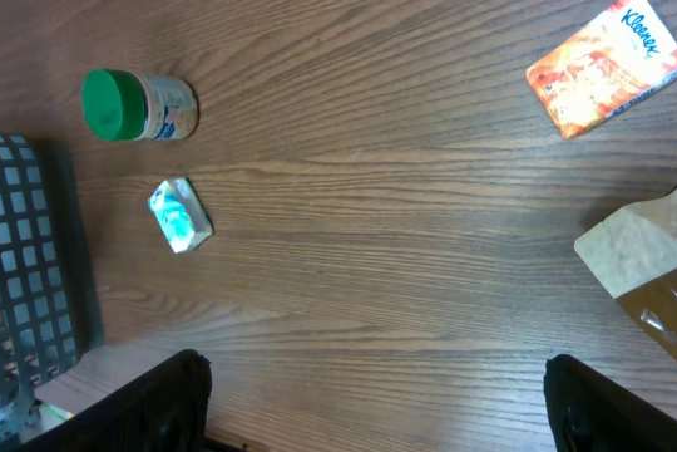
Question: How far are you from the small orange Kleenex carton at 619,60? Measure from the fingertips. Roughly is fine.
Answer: 0.24 meters

